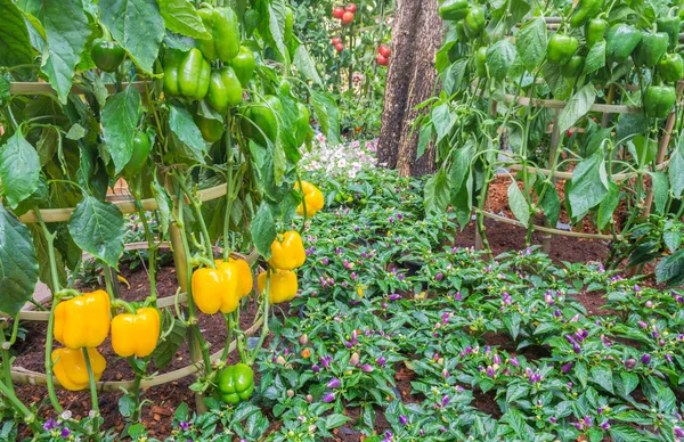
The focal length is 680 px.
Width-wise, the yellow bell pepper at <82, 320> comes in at 9.0 cm.
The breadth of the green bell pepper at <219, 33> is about 7.1 cm.
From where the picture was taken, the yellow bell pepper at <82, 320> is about 112.3 cm away.
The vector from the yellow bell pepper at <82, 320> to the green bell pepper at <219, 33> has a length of 51.9 cm.
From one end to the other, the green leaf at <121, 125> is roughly 13.0 cm.
